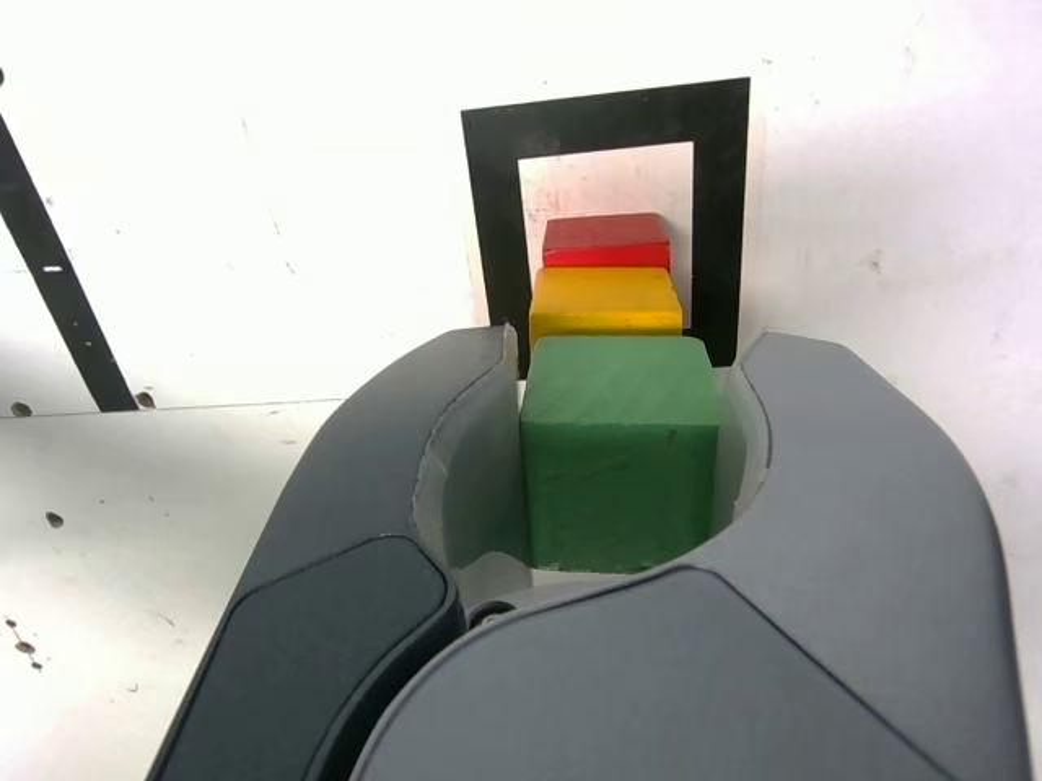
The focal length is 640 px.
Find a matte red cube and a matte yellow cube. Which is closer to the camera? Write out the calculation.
Matte red cube: at (606, 239), depth ≈ 20.4 cm
Matte yellow cube: at (577, 301), depth ≈ 17.7 cm
Compare the depths: 17.7 < 20.4
Answer: matte yellow cube
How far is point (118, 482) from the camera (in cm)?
31.3
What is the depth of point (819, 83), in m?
0.207
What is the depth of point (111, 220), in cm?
24.9
